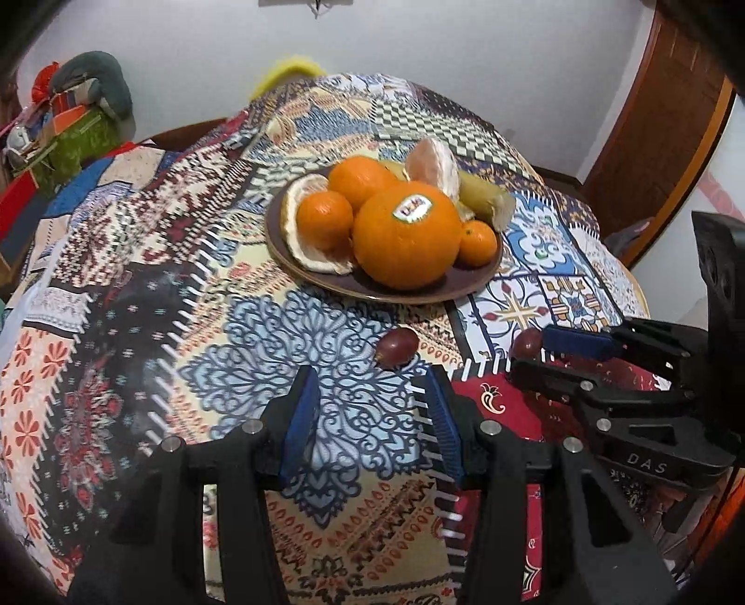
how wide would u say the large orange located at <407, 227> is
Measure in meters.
Close to 0.063 m.
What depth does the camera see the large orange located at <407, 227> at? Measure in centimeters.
14.2 cm from the camera.
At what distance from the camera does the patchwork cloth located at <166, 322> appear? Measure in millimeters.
Estimated at 142 mm.
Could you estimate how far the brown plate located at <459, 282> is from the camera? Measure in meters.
Close to 0.183 m.
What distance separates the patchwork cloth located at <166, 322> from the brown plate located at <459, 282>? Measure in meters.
0.189 m or so.
